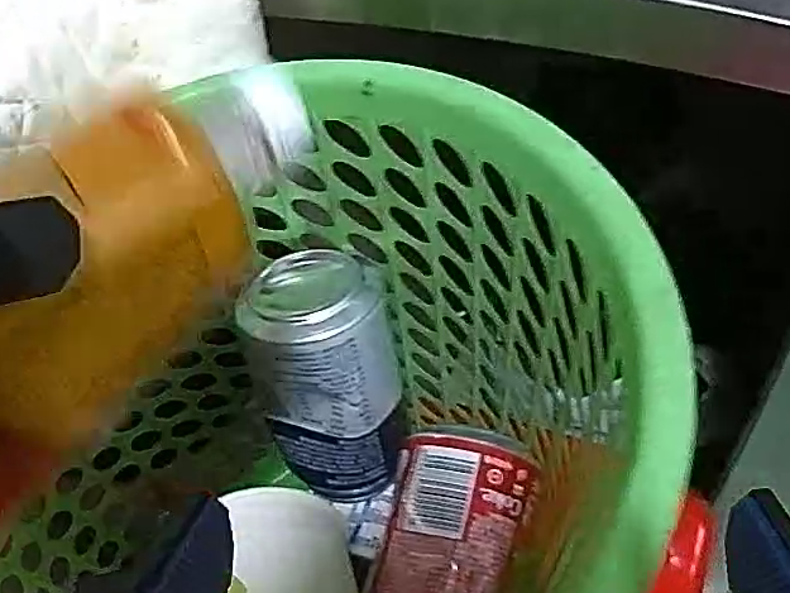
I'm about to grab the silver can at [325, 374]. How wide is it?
about 6.1 centimeters
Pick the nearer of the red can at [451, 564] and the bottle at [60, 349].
the bottle
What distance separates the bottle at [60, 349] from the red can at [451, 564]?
about 19.2 centimeters
